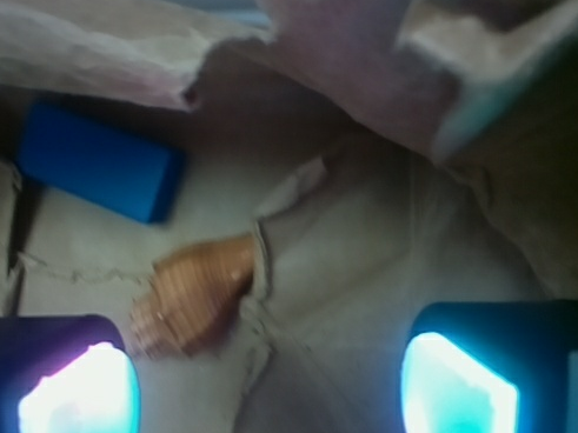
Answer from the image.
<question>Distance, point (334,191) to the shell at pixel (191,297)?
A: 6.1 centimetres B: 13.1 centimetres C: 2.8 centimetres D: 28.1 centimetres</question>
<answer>A</answer>
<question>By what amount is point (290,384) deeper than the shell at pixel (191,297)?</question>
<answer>2.0 centimetres</answer>
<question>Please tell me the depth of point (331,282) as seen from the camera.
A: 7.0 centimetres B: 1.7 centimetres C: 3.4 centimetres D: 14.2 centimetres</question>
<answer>D</answer>
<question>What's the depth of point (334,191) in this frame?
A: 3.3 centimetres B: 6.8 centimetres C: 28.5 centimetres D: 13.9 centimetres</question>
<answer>D</answer>
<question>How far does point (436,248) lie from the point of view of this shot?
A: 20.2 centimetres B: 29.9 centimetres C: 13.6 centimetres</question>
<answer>C</answer>
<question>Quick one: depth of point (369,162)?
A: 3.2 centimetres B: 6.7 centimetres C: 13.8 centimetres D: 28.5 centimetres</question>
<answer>C</answer>
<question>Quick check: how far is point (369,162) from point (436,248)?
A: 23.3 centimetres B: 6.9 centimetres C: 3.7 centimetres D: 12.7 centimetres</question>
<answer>C</answer>
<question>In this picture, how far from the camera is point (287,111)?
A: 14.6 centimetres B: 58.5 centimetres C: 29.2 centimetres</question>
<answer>A</answer>
